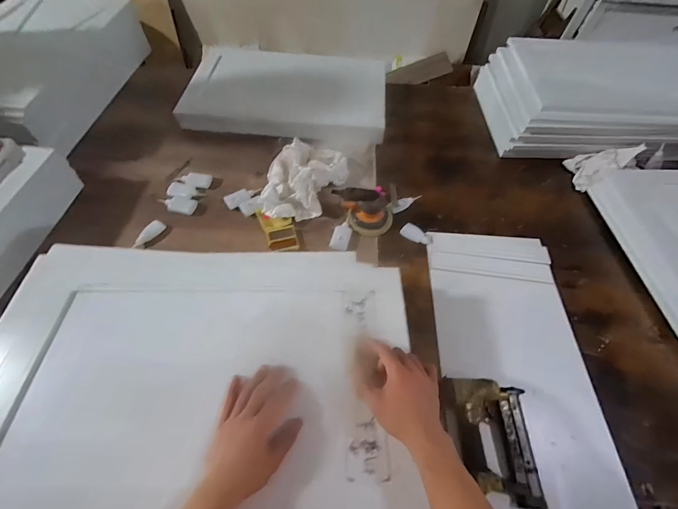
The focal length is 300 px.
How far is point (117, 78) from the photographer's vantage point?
3.304 ft

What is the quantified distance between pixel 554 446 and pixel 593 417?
0.094 metres

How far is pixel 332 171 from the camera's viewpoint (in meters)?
0.834

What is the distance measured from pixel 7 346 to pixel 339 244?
62.5 cm

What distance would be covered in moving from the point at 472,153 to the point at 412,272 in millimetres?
542

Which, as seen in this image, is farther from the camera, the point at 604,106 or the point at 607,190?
the point at 604,106

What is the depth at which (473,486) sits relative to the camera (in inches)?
13.74

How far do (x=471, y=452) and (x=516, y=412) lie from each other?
110mm

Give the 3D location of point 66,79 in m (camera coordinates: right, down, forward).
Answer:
(-0.767, -0.490, 0.834)

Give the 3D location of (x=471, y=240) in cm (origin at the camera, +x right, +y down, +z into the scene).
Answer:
(34.6, -3.7, 77.3)

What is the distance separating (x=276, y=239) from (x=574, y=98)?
4.209ft

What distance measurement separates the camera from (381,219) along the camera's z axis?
76.2 centimetres

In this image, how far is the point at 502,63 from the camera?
0.994 m

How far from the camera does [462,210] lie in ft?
2.846

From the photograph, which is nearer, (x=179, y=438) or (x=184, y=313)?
(x=179, y=438)

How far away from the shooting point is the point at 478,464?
496 millimetres

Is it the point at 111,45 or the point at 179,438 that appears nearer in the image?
the point at 179,438

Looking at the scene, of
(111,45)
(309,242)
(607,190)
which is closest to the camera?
(309,242)

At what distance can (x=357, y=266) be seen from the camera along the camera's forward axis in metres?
0.604

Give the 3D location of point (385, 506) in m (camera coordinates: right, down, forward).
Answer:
(0.060, 0.328, 0.387)

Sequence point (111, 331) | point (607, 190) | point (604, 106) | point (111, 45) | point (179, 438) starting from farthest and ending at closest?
point (604, 106), point (111, 45), point (607, 190), point (111, 331), point (179, 438)

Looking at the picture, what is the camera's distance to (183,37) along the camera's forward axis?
2.044 m

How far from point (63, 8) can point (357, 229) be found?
1248mm
